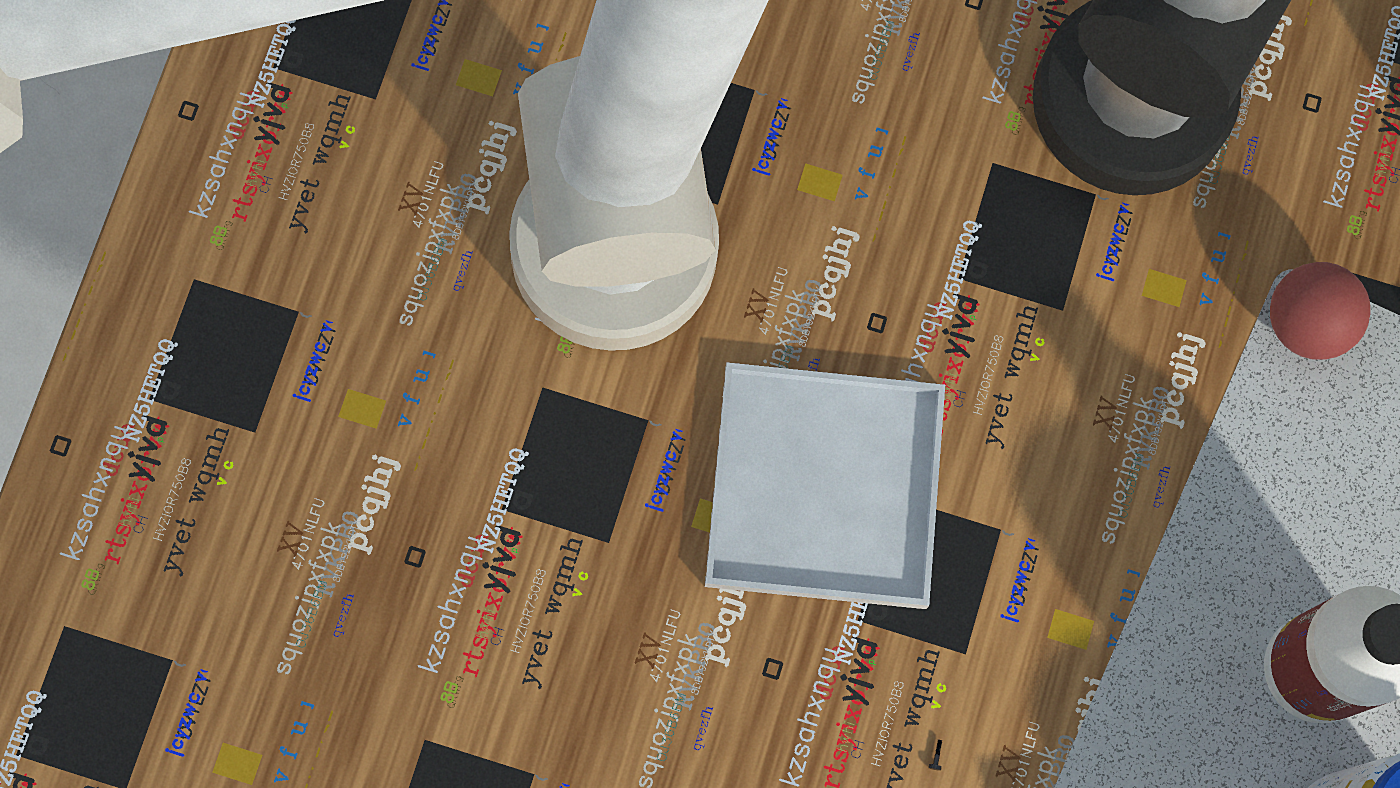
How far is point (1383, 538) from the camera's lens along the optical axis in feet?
4.722

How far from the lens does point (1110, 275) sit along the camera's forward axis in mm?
1470

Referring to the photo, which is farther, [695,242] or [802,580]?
[802,580]

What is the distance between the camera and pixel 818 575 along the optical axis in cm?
141.8

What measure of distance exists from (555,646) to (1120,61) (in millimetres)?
451

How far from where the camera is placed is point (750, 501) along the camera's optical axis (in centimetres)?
142.6

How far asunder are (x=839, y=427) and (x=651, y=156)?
0.981ft

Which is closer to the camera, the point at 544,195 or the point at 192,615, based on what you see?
the point at 544,195

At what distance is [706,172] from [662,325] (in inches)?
4.37

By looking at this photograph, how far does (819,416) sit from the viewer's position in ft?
4.723

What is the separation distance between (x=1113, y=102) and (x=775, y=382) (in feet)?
0.826

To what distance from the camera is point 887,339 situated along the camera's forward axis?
4.775 feet

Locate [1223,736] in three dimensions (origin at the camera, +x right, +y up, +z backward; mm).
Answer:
(297, -194, -1409)

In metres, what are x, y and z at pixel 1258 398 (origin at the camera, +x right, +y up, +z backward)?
(0.327, -0.003, -1.456)

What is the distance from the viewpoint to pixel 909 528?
4.680 feet

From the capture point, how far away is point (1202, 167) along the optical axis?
146.9 centimetres

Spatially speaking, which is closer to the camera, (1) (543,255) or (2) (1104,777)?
(1) (543,255)

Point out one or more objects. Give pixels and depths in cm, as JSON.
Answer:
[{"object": "bottle", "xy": [1337, 656], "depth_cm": 130.7}]
